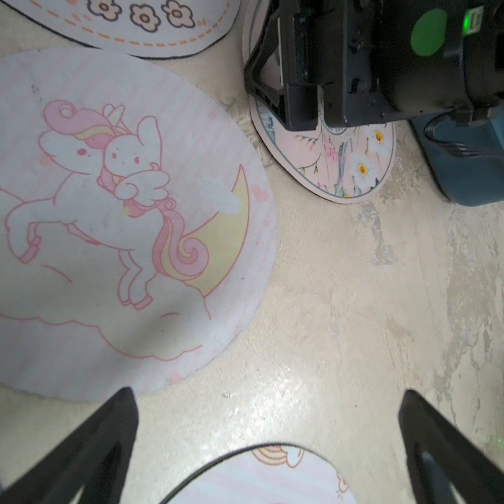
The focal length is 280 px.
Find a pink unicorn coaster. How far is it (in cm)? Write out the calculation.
Location: (82, 229)
Edges: (81, 48), (81, 399)
Size in pixels = 399 - 48 = 351 px
Actual size ≈ 16.8 cm
Depth = focal length × actual size / size in pixels = 280 × 16.8 / 351 = 13.4 cm
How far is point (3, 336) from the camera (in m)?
0.119
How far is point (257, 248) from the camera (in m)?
0.185
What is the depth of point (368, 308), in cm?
22.4
